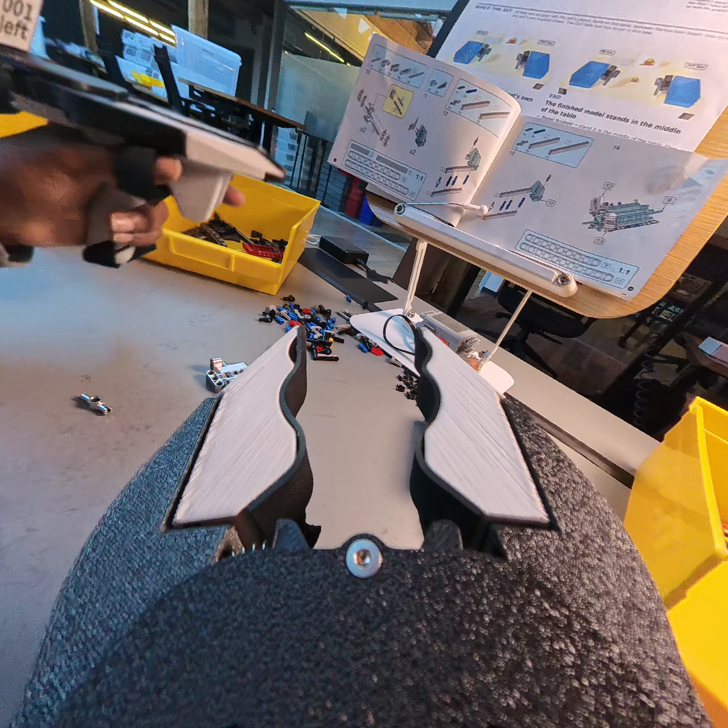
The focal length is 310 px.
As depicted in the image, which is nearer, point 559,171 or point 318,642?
point 318,642

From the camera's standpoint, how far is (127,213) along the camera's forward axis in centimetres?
22.0

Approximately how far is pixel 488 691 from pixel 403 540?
0.607 feet

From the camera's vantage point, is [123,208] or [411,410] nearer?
[123,208]

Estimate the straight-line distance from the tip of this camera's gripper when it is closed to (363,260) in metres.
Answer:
0.598

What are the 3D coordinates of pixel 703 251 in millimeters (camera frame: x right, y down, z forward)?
(1366, -450, 1227)

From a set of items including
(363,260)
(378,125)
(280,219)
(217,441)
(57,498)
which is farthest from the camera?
(363,260)

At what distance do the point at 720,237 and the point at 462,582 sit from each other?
183.3 centimetres

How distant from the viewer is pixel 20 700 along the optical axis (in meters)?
0.112

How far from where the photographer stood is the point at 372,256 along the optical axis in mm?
3510

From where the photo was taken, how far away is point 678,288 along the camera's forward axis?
214.1cm

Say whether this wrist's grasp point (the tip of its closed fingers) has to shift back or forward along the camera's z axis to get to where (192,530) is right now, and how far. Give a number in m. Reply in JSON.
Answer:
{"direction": "back", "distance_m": 0.092}

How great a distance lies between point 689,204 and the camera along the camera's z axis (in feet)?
0.841

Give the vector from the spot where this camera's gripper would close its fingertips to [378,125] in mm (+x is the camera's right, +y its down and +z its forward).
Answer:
(16, -254, 191)

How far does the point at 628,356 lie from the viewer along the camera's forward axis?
132.45 inches

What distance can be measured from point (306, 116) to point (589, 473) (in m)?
6.368

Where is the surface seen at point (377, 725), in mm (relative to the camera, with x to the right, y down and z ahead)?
(2, 43, 37)

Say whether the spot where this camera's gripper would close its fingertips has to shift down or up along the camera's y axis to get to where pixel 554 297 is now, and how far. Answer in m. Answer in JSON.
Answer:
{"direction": "up", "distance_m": 0.052}

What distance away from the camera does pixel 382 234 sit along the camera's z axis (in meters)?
4.839

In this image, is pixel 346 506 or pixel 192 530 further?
pixel 346 506

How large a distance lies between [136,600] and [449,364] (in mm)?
98

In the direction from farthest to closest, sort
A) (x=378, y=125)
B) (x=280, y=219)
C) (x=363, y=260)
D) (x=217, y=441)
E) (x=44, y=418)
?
(x=363, y=260) > (x=280, y=219) > (x=378, y=125) > (x=44, y=418) > (x=217, y=441)

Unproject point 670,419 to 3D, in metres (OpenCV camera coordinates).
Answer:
(1.535, 0.278, 1.527)

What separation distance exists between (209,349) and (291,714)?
30.8 centimetres

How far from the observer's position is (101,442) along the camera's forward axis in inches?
7.78

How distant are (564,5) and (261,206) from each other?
1.680ft

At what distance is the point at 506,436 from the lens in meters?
0.081
